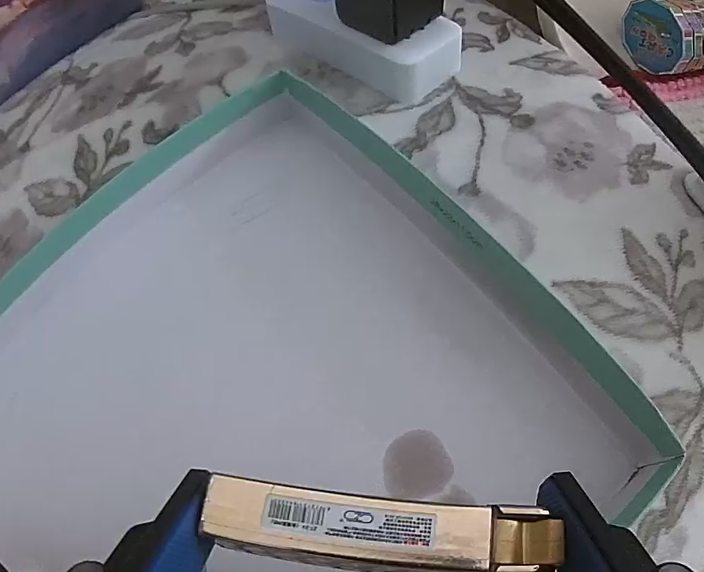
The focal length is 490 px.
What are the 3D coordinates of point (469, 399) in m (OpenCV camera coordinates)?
(0.042, 0.040, 0.166)

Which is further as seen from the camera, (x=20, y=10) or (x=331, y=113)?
(x=20, y=10)

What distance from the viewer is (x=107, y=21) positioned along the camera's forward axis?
0.315 m

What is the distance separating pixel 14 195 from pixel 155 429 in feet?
0.637

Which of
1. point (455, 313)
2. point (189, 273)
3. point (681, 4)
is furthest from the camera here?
point (681, 4)

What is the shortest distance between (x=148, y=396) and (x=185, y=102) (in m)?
0.169

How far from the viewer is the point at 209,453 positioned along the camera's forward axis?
16.7cm

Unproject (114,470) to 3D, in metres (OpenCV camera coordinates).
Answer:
(-0.096, 0.071, 0.167)

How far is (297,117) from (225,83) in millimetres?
67

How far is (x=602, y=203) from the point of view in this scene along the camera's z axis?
20.0 cm

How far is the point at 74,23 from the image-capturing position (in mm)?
299

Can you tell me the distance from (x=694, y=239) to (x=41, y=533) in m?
0.326

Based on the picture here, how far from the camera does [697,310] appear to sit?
0.566 ft

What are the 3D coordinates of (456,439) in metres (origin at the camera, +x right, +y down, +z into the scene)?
(0.037, 0.053, 0.160)

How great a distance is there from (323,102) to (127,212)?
0.103 m

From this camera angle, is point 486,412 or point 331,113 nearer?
point 486,412

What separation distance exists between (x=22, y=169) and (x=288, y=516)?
0.965 ft

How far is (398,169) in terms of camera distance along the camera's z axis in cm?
18.7

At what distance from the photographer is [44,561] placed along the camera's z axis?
15.2 centimetres

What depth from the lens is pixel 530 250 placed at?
7.57 inches

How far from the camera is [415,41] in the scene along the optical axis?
0.221m

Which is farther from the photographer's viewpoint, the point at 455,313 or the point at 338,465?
the point at 455,313

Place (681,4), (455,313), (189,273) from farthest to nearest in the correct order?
(681,4)
(189,273)
(455,313)
